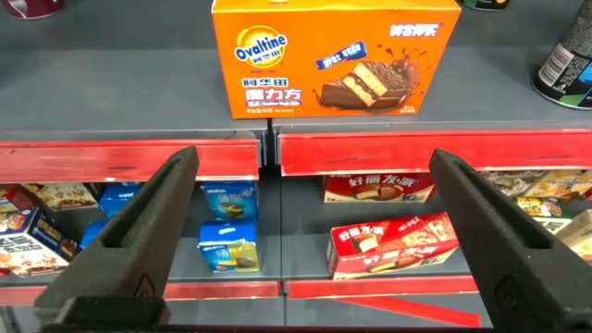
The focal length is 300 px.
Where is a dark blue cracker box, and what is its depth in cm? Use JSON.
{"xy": [233, 199], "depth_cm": 60.6}
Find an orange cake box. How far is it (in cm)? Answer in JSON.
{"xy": [326, 58], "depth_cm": 24.6}
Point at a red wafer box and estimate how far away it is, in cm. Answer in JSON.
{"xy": [375, 248], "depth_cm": 53.6}
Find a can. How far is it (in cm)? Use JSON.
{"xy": [561, 80], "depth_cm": 29.0}
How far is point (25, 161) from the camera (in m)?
0.280
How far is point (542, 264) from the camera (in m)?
0.072
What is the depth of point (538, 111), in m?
0.296
